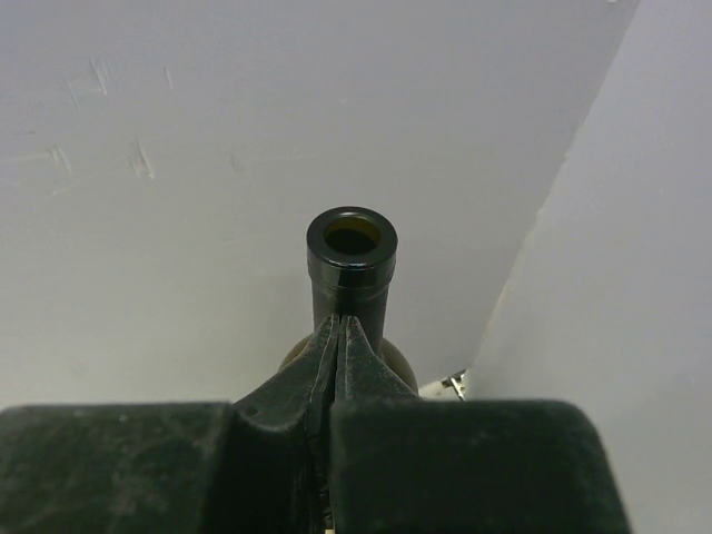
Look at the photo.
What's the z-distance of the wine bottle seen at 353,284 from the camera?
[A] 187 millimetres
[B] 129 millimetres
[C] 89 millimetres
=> B
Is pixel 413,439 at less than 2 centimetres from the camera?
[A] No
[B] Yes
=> A
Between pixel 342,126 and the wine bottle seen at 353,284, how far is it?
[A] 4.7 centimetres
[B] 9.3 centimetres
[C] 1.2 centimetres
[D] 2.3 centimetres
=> B
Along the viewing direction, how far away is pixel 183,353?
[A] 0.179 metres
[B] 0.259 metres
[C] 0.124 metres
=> B
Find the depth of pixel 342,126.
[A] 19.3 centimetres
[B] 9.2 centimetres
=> A
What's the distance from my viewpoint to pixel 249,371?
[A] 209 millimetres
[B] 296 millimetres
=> B
